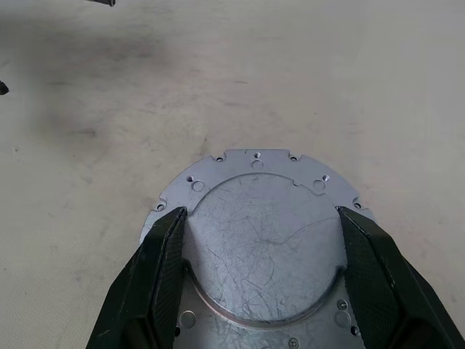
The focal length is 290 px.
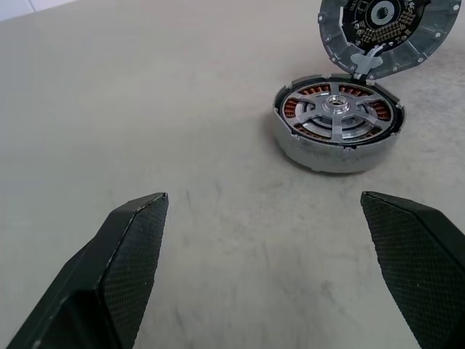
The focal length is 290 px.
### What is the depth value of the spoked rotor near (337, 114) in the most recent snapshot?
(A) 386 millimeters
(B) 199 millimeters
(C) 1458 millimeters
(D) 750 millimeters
(B) 199 millimeters

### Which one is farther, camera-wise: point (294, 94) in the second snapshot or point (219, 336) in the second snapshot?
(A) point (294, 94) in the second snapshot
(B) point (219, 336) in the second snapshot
(A) point (294, 94) in the second snapshot

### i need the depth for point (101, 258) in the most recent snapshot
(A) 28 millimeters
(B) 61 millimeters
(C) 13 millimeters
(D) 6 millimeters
(B) 61 millimeters

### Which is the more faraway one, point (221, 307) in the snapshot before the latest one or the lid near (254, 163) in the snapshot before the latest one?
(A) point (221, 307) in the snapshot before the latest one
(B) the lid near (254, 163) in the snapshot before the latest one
(B) the lid near (254, 163) in the snapshot before the latest one

